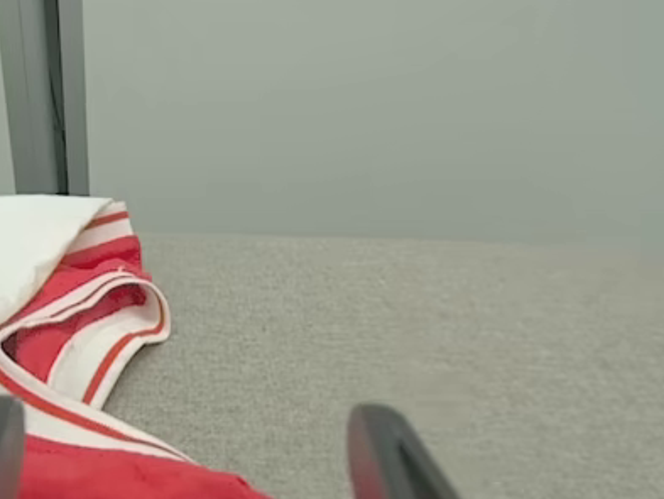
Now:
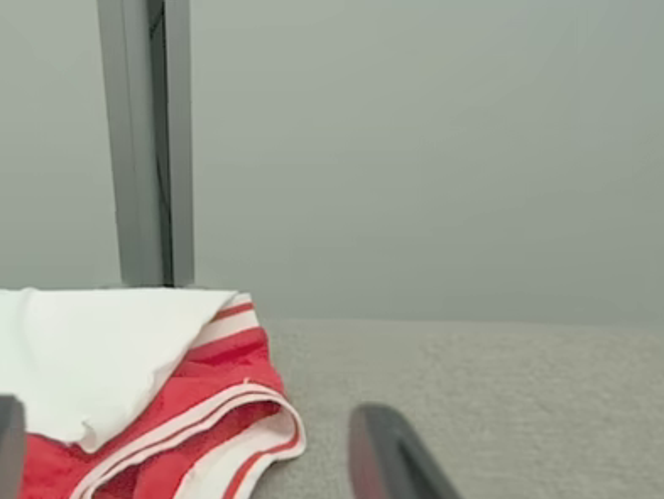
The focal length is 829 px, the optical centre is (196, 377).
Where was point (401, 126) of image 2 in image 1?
[288, 51]
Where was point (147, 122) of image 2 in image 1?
[41, 44]
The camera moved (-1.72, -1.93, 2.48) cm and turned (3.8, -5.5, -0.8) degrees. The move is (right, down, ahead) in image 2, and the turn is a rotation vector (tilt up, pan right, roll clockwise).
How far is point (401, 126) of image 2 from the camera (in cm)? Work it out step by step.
Match in image 1: (288, 51)
Lens distortion: small
Corrected for the turn = (288, 51) rotated by (-3.8, 5.5, 0.8) degrees = (371, 110)
Parallax in x = 371 - 401 = -30 px
Pixels from centre = 371 - 196 = 175 px
Depth = (focal length · move right - pixels from centre · move ahead) / parallax = (829 · (-1.72) - 175 · 2.48) / (-30) = (-1425.88 - 434) / (-30) = -1859.88 / (-30) = 62.0 cm
